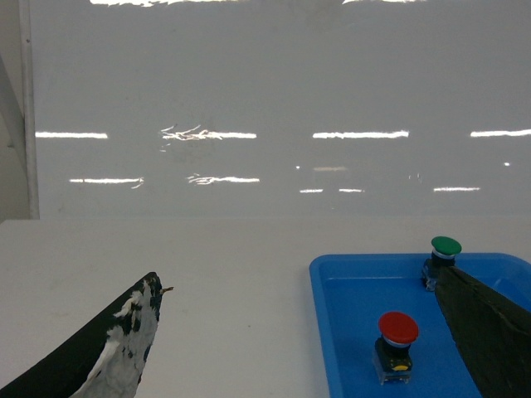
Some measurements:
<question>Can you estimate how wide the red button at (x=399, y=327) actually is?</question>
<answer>Roughly 3.7 cm</answer>
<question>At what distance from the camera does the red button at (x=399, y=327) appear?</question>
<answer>Roughly 32.7 cm</answer>
